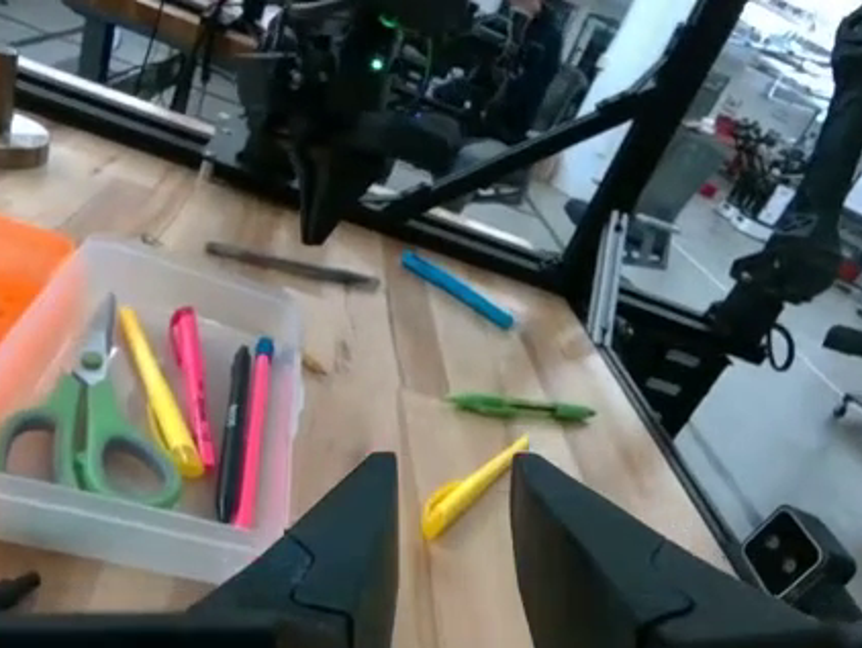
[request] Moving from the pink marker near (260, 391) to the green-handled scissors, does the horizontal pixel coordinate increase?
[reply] No
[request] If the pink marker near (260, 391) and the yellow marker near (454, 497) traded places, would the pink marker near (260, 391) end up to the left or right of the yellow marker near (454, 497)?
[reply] Right
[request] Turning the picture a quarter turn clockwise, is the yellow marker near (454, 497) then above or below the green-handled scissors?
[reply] Below
